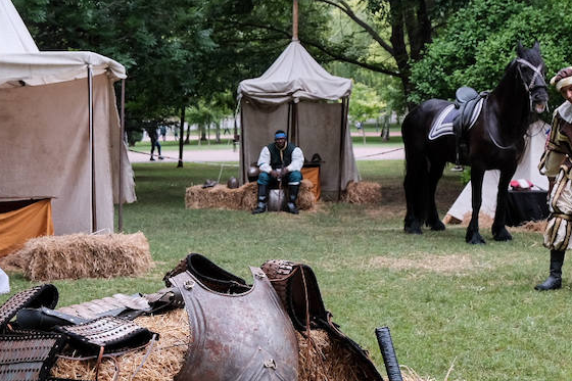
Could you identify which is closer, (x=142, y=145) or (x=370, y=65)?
(x=370, y=65)

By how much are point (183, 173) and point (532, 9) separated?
51.4ft

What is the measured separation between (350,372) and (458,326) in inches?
124

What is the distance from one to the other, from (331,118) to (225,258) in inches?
384

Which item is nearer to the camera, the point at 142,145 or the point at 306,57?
the point at 306,57

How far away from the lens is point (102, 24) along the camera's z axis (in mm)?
17568

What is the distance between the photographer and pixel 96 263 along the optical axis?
366 inches

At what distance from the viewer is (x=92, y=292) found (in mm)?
8228

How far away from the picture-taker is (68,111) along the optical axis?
468 inches

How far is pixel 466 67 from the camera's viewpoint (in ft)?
51.9

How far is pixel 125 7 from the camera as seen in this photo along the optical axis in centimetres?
1810

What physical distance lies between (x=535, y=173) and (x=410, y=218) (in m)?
2.37

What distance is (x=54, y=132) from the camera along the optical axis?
11905mm

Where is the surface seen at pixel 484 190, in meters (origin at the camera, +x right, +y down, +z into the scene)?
(3.14, 0.01, 14.62)

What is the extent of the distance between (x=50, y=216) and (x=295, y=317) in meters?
7.57

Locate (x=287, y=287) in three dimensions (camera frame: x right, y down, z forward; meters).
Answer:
(0.01, 0.38, 3.57)

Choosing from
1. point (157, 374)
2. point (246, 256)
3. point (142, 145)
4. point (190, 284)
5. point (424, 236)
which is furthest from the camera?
point (142, 145)

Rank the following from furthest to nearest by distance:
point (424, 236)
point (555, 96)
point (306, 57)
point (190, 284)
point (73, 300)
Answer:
point (306, 57) > point (555, 96) > point (424, 236) > point (73, 300) > point (190, 284)

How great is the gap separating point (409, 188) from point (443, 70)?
11.6ft

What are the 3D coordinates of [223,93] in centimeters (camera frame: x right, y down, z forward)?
(-171, -262, 2521)

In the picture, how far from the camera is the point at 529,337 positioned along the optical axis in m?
6.37

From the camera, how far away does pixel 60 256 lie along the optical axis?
923cm
